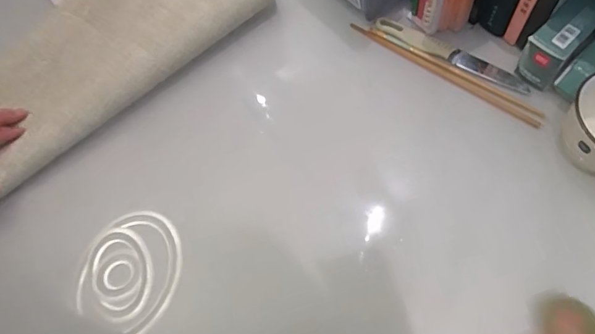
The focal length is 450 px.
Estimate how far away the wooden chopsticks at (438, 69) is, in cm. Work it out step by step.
Edges: (352, 23), (542, 125)
True size ≈ 26.5 cm
Apparent size = sqrt((542 - 352)^2 + (125 - 23)^2) = 216 px
Depth = focal length * true size / apparent size = 450 * 26.5 / 216 = 55.2 cm
